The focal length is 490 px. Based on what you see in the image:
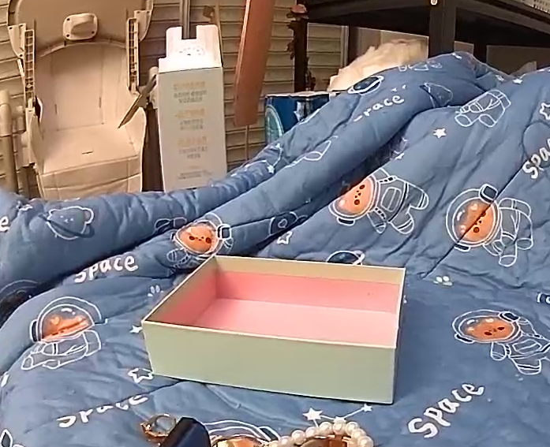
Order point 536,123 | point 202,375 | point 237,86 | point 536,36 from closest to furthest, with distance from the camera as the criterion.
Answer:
1. point 202,375
2. point 536,123
3. point 237,86
4. point 536,36

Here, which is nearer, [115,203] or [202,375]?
[202,375]

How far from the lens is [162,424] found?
0.320m

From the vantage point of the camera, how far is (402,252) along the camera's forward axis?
553 millimetres

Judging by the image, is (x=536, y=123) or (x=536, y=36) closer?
(x=536, y=123)

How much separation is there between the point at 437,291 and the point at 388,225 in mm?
102

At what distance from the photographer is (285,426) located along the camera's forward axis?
314 millimetres

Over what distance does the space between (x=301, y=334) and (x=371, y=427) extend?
0.462 ft

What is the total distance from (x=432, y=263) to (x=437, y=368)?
0.197m

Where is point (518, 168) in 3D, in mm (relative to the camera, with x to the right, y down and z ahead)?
(280, -71, 516)

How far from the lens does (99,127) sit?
1512 millimetres

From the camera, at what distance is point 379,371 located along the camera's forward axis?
32.1cm

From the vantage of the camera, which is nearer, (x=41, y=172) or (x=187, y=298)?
(x=187, y=298)

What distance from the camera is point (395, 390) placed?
1.121 ft

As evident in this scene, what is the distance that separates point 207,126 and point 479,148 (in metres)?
0.467

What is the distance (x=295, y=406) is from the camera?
0.335 meters

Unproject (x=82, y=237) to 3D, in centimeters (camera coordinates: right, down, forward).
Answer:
(-21.8, 1.0, 51.6)

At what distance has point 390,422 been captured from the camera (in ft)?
1.013

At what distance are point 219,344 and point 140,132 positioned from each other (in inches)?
47.60

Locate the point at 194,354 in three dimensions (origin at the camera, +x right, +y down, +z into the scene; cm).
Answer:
(-6.5, 9.8, 36.3)

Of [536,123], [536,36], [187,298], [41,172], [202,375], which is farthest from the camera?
[41,172]

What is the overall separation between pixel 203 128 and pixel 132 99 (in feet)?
2.512

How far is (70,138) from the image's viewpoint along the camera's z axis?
56.87 inches
